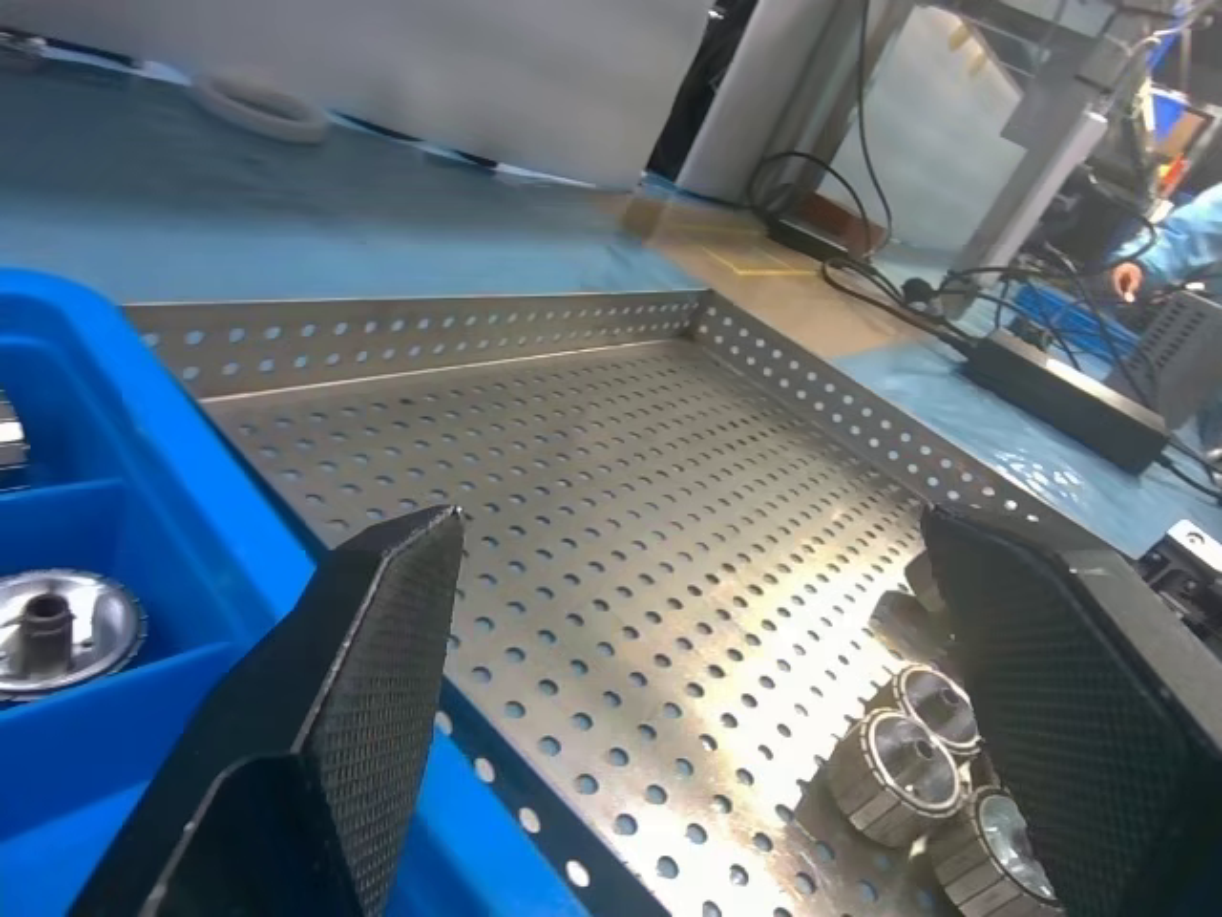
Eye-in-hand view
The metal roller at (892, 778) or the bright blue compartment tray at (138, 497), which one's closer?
the bright blue compartment tray
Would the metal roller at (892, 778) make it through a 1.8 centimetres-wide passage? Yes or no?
no
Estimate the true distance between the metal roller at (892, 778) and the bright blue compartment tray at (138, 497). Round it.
0.22 metres
